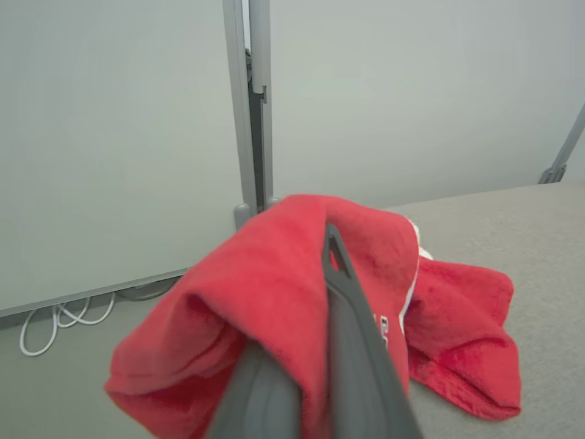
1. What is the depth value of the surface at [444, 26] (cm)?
59.0 cm
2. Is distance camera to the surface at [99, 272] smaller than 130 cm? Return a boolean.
True
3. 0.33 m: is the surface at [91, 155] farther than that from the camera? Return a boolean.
True
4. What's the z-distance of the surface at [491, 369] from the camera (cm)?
22.4 cm
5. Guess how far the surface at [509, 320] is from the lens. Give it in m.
0.293 m
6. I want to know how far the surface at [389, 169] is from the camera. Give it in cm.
78.6 cm
